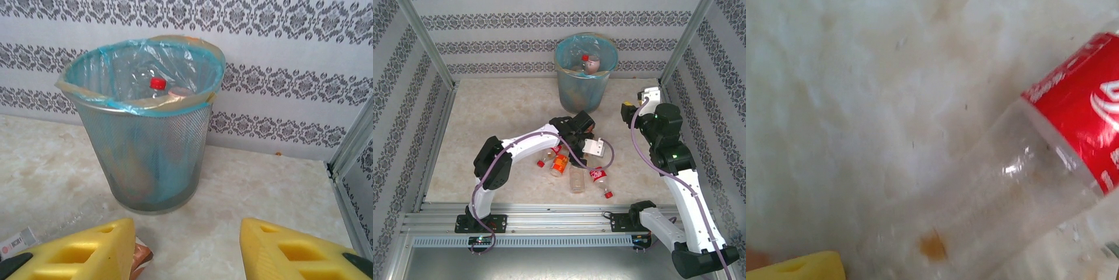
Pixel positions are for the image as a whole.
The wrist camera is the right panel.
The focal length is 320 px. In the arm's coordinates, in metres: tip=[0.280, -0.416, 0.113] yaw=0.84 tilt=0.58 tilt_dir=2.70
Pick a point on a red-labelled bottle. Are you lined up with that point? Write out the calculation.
Red-labelled bottle: at (1104, 120)
Where the gripper would land: (1008, 229)
Error right in the picture ≈ 0.042 m
Error up in the picture ≈ 0.050 m
Picture right, in the arm's axes = (cos(yaw), sin(yaw)) = (cos(0.84), sin(0.84)) = (0.667, 0.745)
Picture up, in the arm's axes = (-sin(yaw), cos(yaw)) = (-0.745, 0.667)
Move = error right · picture right + error up · picture up = 0.042 · (0.667, 0.745) + 0.050 · (-0.745, 0.667) = (-0.009, 0.065) m
Target = tip + move = (0.280, -0.416) + (-0.009, 0.065) = (0.271, -0.351) m
Distance to move = √((-0.009)² + 0.065²) = 0.066 m
Lined up (within 0.02 m)? 0.066 ≥ 0.02, so no
